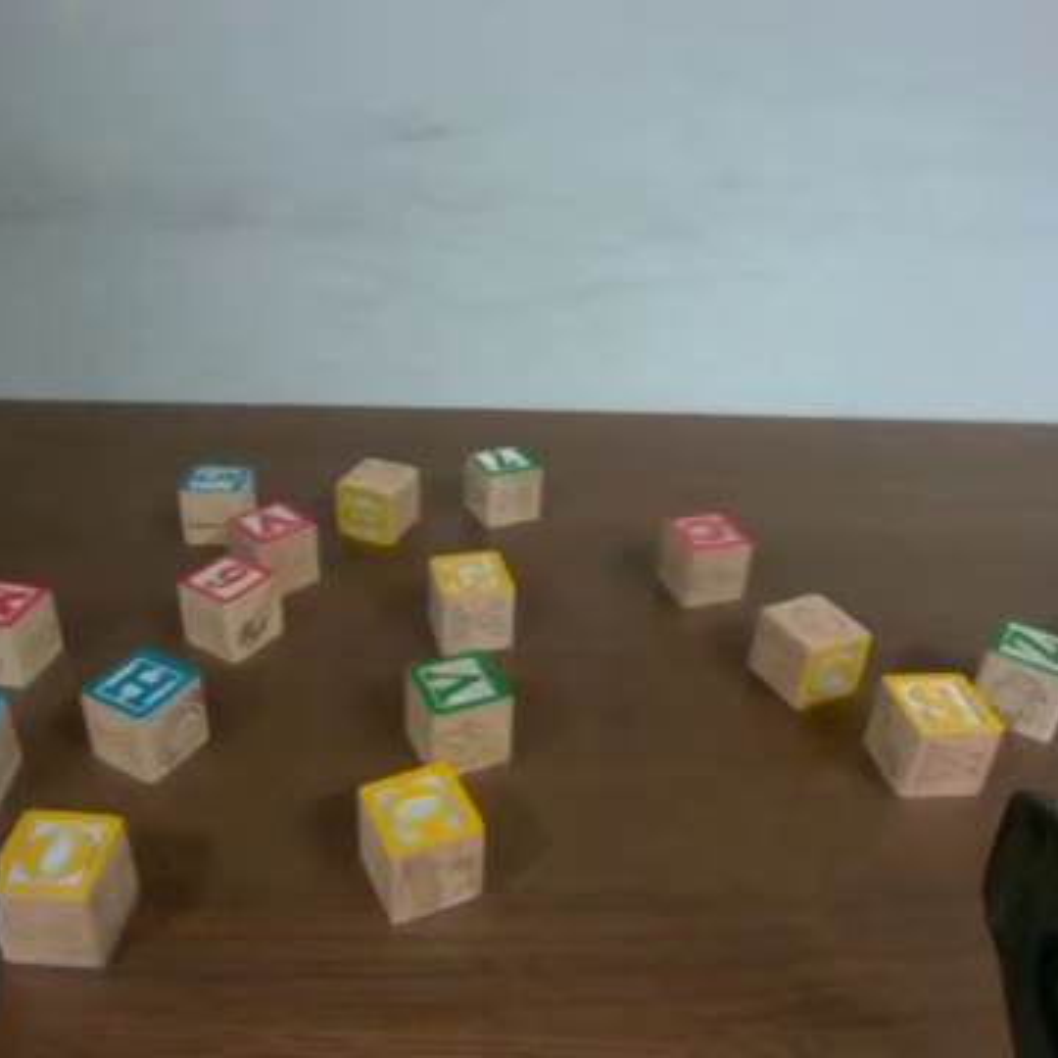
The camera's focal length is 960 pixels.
For grasp planning, which is the physically smaller object: the yellow block near (415,803) or the wooden letter block near (933,736)?
Answer:
yellow block
To get to the yellow block near (415,803), must the wooden letter block near (933,736) move right or left in the picture?
Answer:
left
